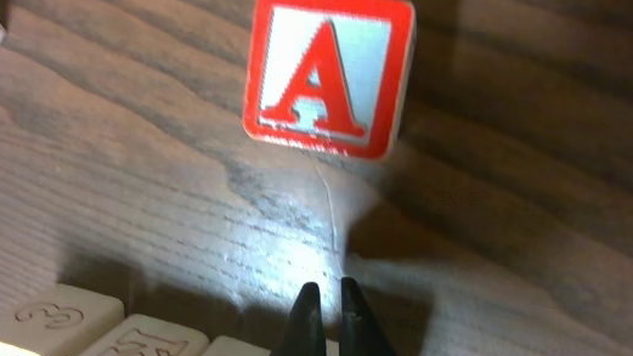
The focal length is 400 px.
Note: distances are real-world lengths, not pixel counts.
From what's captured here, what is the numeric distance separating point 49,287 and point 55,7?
94 mm

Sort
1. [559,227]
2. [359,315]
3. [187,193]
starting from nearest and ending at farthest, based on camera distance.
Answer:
[359,315] < [559,227] < [187,193]

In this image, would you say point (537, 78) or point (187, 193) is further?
point (187, 193)

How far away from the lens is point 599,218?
93 millimetres

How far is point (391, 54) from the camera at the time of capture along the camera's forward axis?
69 millimetres

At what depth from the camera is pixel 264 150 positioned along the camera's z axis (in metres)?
0.111

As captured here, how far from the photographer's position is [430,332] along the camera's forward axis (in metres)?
0.109

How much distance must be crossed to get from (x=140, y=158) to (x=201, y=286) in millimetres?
44

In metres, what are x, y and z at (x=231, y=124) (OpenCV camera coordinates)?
(-0.024, -0.015, 0.112)

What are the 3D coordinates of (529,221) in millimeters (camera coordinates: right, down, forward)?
(53, 11, 97)

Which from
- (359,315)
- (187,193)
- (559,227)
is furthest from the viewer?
(187,193)

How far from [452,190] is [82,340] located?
4.47 inches

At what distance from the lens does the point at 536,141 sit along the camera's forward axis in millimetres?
94

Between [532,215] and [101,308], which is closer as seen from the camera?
[532,215]

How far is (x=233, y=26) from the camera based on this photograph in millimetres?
107

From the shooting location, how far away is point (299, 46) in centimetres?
7.3

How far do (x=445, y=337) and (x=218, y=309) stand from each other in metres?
0.068

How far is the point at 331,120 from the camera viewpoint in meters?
0.074

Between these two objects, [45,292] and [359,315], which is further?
[45,292]

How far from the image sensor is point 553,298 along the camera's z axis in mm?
99

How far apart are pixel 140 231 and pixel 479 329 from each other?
0.105m

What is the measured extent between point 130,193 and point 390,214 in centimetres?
8.1

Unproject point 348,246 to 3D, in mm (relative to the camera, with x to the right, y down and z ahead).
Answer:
(9, 19, 110)
